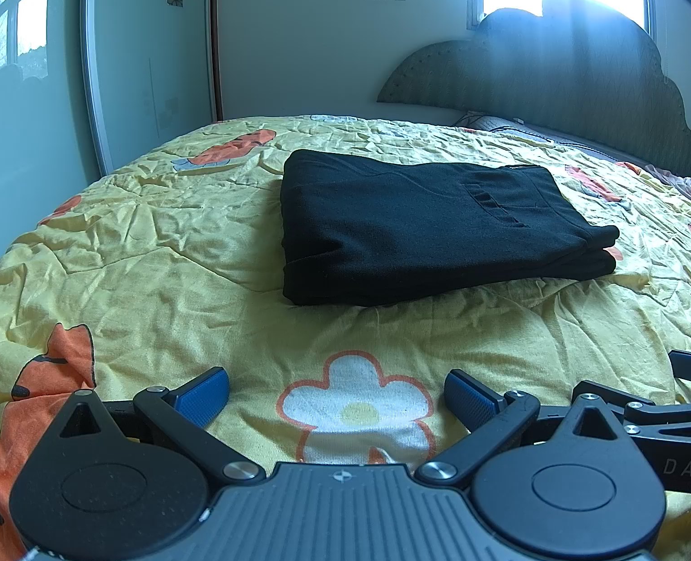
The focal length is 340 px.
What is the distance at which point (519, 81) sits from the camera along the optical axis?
1136 mm

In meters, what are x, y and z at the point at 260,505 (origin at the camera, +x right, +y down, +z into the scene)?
(-0.015, 0.039, 0.049)

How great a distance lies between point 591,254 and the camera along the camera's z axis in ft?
0.720

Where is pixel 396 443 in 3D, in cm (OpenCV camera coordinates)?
(2.0, 6.3, 11.9)

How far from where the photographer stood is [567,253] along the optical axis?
20.1 centimetres

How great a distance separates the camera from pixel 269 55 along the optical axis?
1.219 m

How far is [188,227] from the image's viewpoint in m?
0.261

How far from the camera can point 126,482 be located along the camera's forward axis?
0.047 m

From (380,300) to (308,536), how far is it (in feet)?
0.489

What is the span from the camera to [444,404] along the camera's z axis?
0.138 meters

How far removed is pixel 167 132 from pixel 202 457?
1.268 meters

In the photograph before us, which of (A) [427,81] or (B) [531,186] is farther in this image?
(A) [427,81]

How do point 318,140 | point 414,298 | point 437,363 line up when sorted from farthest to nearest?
point 318,140 → point 414,298 → point 437,363

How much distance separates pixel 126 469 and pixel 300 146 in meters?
0.484

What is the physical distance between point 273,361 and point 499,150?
0.580 metres

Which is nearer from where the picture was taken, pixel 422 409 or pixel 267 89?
pixel 422 409

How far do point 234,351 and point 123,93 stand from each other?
1025mm

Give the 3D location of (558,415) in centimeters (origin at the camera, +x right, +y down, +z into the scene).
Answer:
(6.3, 3.9, 7.9)

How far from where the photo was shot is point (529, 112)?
1206 mm

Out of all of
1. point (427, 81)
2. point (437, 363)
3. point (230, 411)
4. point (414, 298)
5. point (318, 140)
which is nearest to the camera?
point (230, 411)

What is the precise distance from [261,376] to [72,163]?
90.2 cm

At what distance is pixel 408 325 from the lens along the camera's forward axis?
0.178m

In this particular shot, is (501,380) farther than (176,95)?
No
